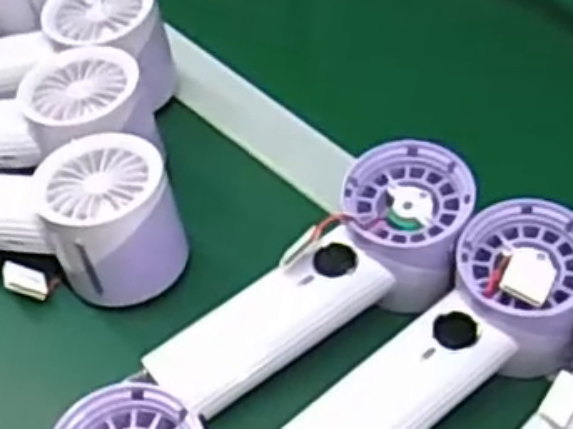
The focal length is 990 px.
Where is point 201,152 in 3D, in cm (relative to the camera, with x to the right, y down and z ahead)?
(-5.0, -3.6, 59.3)

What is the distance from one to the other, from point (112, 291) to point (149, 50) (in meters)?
0.151

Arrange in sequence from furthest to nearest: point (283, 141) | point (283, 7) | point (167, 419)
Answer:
1. point (283, 7)
2. point (283, 141)
3. point (167, 419)

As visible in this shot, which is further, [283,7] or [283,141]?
[283,7]

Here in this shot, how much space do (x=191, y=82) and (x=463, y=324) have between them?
26.0 centimetres

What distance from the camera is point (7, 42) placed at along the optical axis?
0.596 metres

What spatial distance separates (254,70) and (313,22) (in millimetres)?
71

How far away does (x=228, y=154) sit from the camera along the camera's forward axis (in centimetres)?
58.9

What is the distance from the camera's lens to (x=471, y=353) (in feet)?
1.439

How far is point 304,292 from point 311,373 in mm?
39

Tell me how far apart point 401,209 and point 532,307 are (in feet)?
0.270

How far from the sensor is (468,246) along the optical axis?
45.6 cm

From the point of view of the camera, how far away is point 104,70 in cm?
53.4

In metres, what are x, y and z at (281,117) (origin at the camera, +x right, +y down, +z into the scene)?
(-0.003, -0.057, 0.595)

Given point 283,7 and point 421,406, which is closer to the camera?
point 421,406

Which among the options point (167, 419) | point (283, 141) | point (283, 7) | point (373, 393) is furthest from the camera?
point (283, 7)

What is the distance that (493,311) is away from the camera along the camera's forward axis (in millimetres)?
441

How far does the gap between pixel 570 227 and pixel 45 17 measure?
317mm

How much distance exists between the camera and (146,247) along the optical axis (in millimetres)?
494

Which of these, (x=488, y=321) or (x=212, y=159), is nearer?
(x=488, y=321)

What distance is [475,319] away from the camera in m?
0.442

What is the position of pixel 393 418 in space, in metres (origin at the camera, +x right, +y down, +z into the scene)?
(0.047, 0.090, 0.432)

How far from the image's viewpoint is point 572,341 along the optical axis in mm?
450
